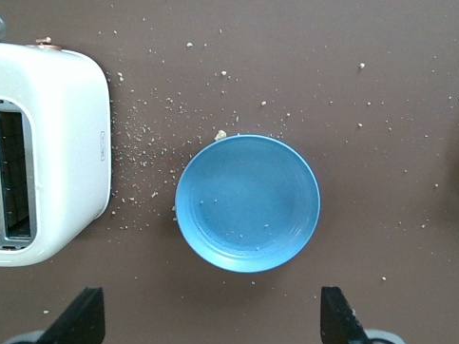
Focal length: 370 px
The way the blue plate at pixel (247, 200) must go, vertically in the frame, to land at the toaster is up.
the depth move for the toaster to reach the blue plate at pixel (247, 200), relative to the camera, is farther
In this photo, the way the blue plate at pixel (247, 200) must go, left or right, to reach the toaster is left.
